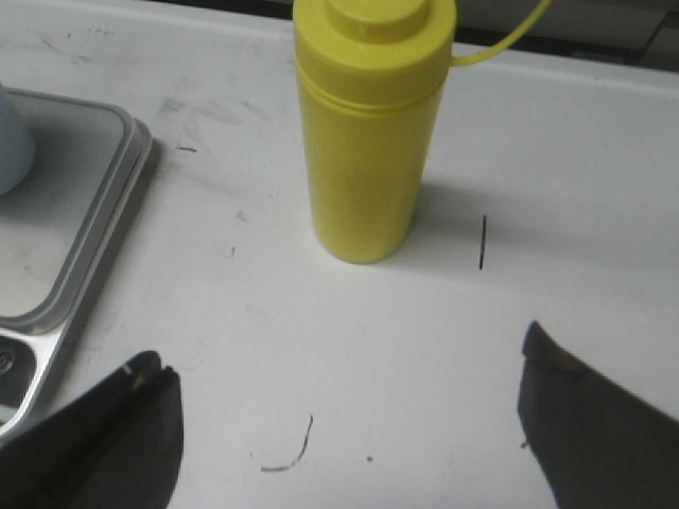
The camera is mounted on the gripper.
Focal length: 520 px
**With x growing to the right, is centre_x minus the scale @ [65, 217]'s x less than zero?**
No.

**Is a leftward sweep from the image centre the one that risks meeting the scale @ [65, 217]?**
Yes.

